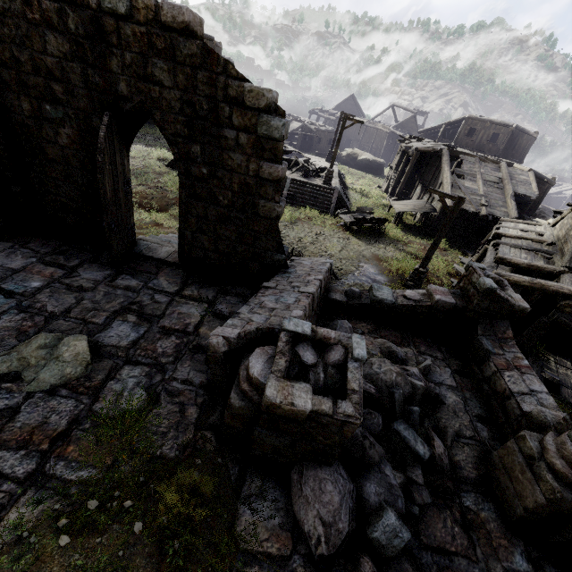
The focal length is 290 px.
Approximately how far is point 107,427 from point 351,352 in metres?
3.99

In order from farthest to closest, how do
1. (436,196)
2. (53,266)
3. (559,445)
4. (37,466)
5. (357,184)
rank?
(357,184), (436,196), (53,266), (559,445), (37,466)

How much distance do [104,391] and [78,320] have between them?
211 cm

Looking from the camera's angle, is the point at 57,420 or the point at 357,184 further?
the point at 357,184

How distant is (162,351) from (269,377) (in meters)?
3.23

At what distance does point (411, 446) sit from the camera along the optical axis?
207 inches

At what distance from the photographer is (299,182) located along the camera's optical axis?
852 inches

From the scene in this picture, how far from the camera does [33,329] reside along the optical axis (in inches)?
232

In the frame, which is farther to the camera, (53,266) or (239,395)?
(53,266)

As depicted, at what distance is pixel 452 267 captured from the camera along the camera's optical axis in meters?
17.2

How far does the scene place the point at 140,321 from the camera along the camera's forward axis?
6699 mm

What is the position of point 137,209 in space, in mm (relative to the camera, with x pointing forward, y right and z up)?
(16609, -8642, 4438)

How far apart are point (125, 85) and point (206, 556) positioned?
8.82 m

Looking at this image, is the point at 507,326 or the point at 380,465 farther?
the point at 507,326

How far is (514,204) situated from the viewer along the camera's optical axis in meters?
20.9

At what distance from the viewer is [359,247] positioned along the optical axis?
57.9ft

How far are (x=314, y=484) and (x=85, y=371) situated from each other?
4.51 meters

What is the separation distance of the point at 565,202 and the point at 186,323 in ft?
279

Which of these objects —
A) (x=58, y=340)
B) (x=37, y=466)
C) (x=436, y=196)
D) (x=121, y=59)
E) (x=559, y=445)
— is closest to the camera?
(x=37, y=466)

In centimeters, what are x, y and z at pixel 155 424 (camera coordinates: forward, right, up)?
(489, -224, -236)

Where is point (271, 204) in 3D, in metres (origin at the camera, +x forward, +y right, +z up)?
(7.39, -0.38, 2.11)

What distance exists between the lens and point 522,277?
1046cm

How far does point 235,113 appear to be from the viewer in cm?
641
